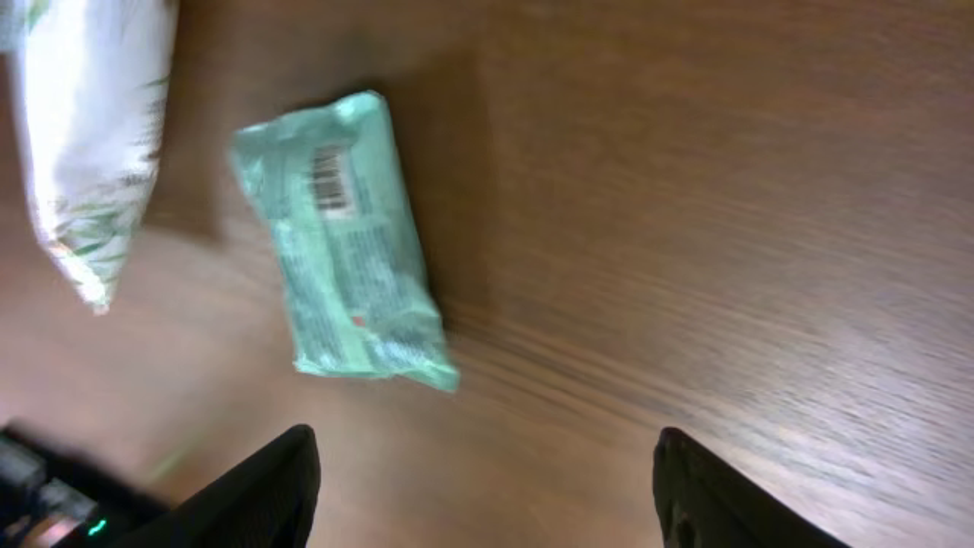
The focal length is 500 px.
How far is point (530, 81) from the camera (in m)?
0.167
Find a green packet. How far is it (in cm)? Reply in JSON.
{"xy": [315, 162], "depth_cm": 17.4}
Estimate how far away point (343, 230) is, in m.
0.180
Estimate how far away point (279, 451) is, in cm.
8.0
